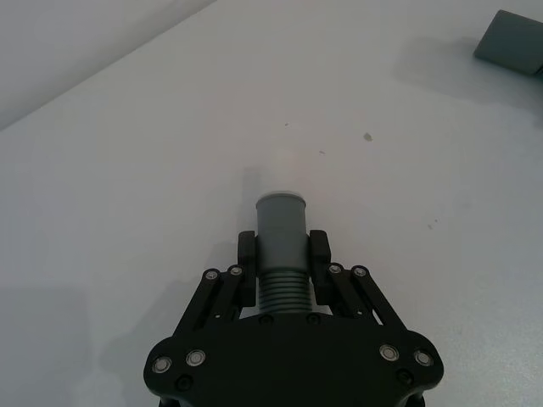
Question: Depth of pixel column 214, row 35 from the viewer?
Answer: About 25.7 centimeters

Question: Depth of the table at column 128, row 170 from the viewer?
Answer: About 20.3 centimeters

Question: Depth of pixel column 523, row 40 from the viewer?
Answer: About 20.8 centimeters

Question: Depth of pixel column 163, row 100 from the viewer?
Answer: About 22.7 centimeters

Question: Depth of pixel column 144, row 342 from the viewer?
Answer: About 15.7 centimeters

